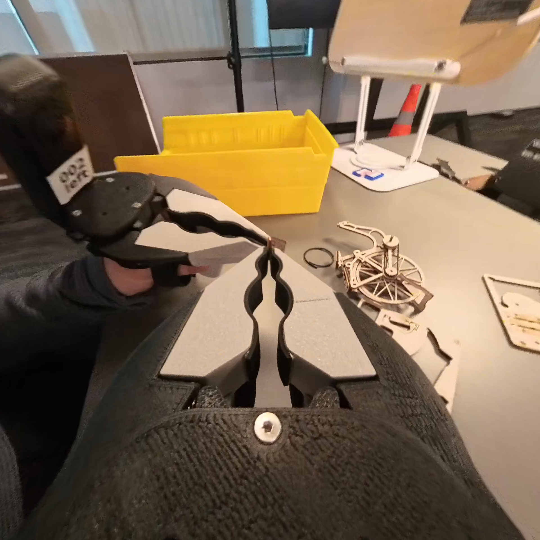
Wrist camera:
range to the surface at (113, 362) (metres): 0.20
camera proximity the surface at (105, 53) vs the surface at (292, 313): surface at (292, 313)
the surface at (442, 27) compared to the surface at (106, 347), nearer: surface at (106, 347)
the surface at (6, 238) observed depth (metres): 1.60
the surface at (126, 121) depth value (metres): 2.07
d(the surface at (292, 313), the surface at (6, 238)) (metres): 2.42
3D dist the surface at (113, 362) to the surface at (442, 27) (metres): 0.57
